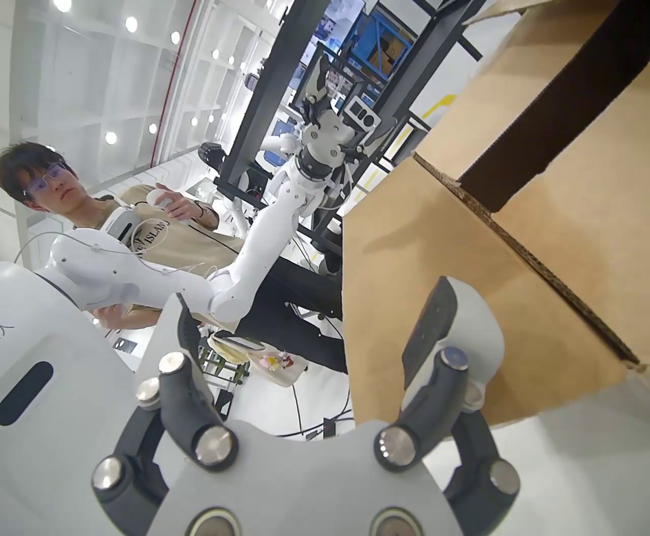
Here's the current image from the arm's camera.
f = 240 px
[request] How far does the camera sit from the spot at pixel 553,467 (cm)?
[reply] About 17.9 cm.
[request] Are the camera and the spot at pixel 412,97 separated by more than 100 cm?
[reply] no
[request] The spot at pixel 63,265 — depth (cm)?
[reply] It's about 37.4 cm away.
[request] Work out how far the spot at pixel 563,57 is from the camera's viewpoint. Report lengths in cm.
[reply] Estimated at 15.5 cm.
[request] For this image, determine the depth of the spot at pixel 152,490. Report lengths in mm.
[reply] Roughly 62 mm.
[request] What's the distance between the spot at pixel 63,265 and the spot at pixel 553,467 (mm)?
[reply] It comes to 648 mm.
